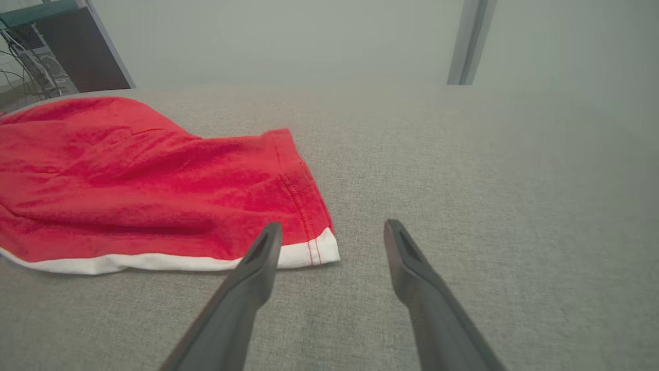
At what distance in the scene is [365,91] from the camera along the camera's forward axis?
354 mm

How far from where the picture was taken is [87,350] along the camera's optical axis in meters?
0.14

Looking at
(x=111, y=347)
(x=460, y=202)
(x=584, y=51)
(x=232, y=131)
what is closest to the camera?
(x=111, y=347)

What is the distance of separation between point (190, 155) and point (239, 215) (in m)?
0.08

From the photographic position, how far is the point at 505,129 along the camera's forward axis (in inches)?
10.50

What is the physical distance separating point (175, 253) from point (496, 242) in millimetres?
214

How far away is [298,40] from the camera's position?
0.64 metres

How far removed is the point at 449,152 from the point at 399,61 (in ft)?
1.68

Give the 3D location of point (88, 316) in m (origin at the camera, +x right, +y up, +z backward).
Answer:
(-0.151, -0.069, -0.152)

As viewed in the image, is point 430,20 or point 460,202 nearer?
point 460,202

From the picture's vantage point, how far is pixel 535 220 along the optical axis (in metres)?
0.18

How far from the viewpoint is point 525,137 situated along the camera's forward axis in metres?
0.25

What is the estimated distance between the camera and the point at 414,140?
250 millimetres

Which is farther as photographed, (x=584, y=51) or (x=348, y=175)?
(x=584, y=51)

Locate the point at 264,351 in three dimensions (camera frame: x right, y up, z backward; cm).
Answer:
(-3.4, -7.7, -13.3)

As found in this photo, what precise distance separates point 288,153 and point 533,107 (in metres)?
0.31

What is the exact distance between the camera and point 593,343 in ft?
0.41

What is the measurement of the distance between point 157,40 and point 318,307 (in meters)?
0.91

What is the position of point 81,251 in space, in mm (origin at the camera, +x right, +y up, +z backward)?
(-173, -31, -171)

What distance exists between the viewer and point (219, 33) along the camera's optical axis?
0.66m

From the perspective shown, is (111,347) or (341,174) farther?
(341,174)

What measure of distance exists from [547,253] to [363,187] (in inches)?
5.19

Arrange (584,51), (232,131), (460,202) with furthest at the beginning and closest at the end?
(584,51)
(232,131)
(460,202)
